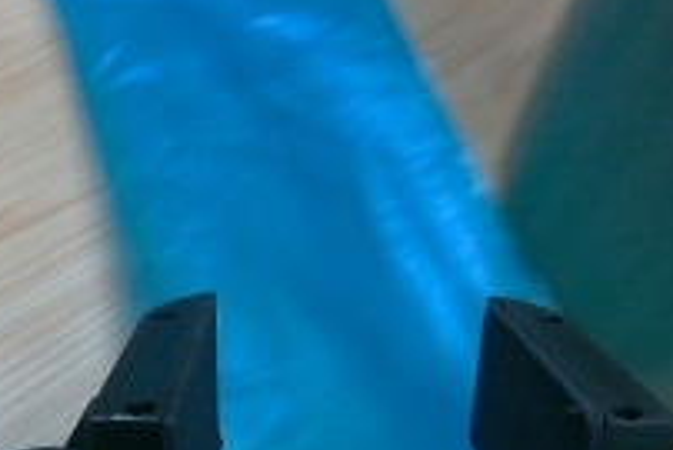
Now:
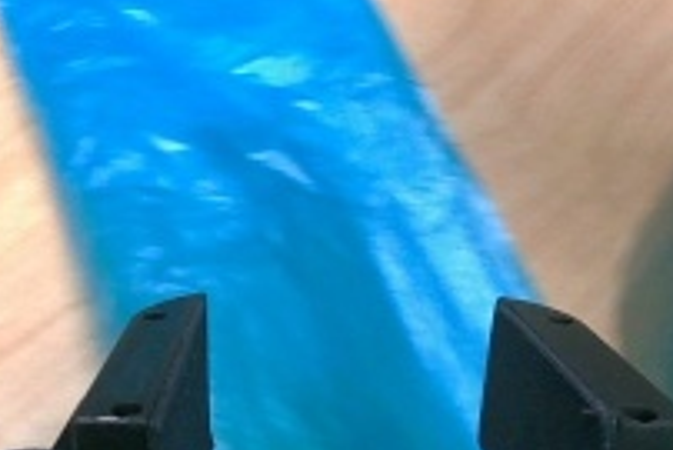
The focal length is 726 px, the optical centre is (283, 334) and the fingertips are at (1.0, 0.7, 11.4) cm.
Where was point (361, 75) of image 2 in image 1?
[363, 40]
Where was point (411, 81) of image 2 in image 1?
[408, 50]
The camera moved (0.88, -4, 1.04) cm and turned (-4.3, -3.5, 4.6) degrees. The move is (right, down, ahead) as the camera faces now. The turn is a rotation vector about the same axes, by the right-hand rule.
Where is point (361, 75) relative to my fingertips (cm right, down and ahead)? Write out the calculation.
In image 1: (363, 40)
Lens distortion: small
With the camera's turn undone = (363, 40) rotated by (4.3, 3.5, -4.6) degrees = (385, -36)
Shift in y = -36 - 75 = -111 px
Pixels from centre = -36 - 334 = -370 px
Depth = (focal length * move down - pixels from centre * move ahead) / shift = (726 * (-4) - (-370) * 1.04) / (-111) = (-2904 - (-384.8)) / (-111) = -2519.2 / (-111) = 22.7 cm
Right of the camera = (x - centre x) * depth / focal length = (361 - 283) * 22.7 / 726 = 2.4 cm
Down from the camera = (y - centre y) * depth / focal length = (75 - 334) * 22.7 / 726 = -8.1 cm
Offset = (right, down, depth) - fingertips = (2.4, -8.1, 22.7) - (1.0, 0.7, 11.4) = (1.4, -8.8, 11.3) cm
Would closing now pinch that exact spot? no
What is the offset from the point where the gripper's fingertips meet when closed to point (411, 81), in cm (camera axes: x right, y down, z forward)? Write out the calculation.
In image 1: (408, 50)
Lens distortion: small
With the camera's turn undone = (408, 50) rotated by (4.3, 3.5, -4.6) degrees = (433, -30)
Shift in y = -30 - 81 = -111 px
Pixels from centre = -30 - 334 = -364 px
Depth = (focal length * move down - pixels from centre * move ahead) / shift = (726 * (-4) - (-364) * 1.04) / (-111) = (-2904 - (-378.56)) / (-111) = -2525.44 / (-111) = 22.8 cm
Right of the camera = (x - centre x) * depth / focal length = (411 - 283) * 22.8 / 726 = 4.0 cm
Down from the camera = (y - centre y) * depth / focal length = (81 - 334) * 22.8 / 726 = -7.9 cm
Offset = (right, down, depth) - fingertips = (4.0, -7.9, 22.8) - (1.0, 0.7, 11.4) = (3.0, -8.6, 11.4) cm
Would closing now pinch that exact spot? no
